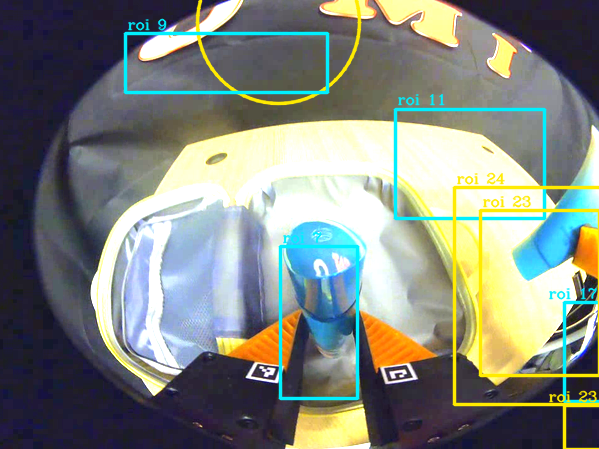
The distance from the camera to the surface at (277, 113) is 454 millimetres.
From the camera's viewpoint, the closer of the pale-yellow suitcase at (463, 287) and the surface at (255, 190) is the pale-yellow suitcase at (463, 287).
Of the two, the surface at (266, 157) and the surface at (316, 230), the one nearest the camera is the surface at (316, 230).
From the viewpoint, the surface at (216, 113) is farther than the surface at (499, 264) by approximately 223 millimetres.
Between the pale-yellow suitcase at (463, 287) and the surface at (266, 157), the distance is 436 millimetres.
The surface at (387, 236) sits 240 millimetres from the camera.
